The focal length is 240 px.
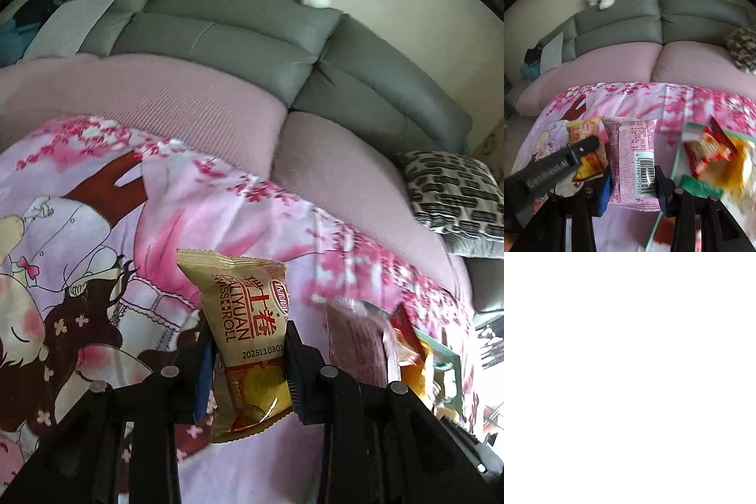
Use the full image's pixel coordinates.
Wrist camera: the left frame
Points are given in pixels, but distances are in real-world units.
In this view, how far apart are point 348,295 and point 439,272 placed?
0.38 m

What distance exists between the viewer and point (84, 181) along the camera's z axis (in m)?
0.20

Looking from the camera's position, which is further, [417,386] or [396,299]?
[396,299]

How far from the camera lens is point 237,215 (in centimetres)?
26.8

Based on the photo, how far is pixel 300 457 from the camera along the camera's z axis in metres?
0.15

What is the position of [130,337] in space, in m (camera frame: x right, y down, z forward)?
(-0.094, 0.065, 0.159)

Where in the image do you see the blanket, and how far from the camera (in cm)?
(232,217), 26.3 cm

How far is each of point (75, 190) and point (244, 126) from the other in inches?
14.13

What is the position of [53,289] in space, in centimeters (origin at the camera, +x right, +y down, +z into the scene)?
(-16.1, 2.8, 14.2)

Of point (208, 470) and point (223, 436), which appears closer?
point (223, 436)

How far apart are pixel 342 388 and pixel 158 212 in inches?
8.40

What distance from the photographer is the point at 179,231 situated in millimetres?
221

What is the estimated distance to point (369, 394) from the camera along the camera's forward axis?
6.7 cm

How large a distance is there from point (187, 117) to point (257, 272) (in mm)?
388

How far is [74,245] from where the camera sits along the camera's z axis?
6.51 inches

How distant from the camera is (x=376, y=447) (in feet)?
0.16

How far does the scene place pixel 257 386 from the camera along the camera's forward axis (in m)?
0.09

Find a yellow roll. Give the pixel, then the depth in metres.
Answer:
(247, 330), 0.099 metres

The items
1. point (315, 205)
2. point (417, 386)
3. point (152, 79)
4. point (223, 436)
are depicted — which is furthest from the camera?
point (152, 79)
